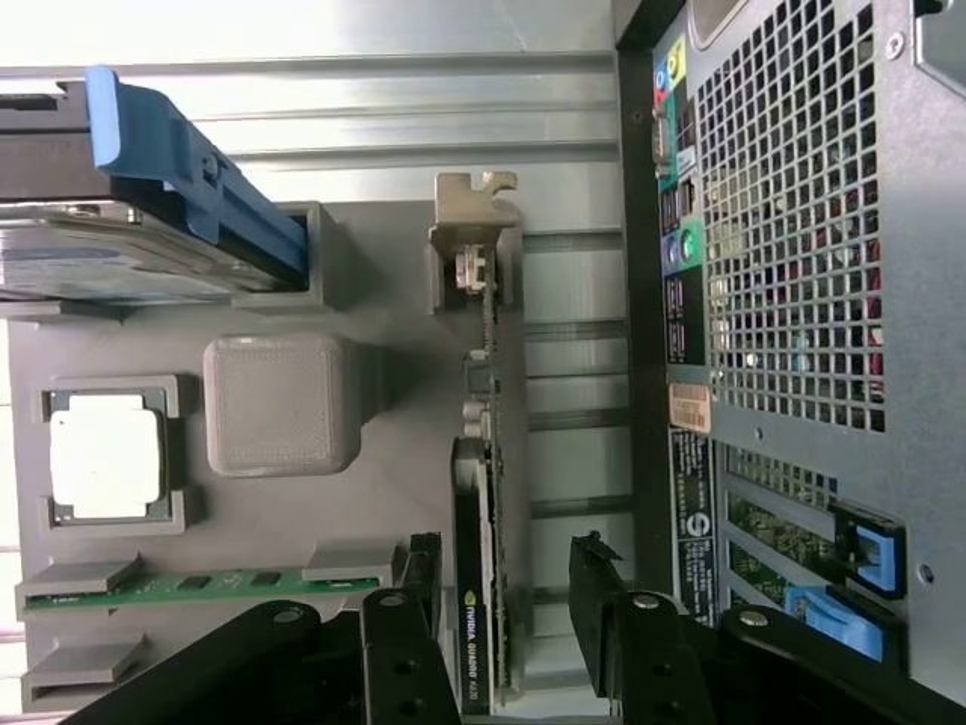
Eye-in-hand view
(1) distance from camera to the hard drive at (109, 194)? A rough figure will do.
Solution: 105 mm
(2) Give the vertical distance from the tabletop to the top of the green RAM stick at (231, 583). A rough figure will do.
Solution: 23 mm
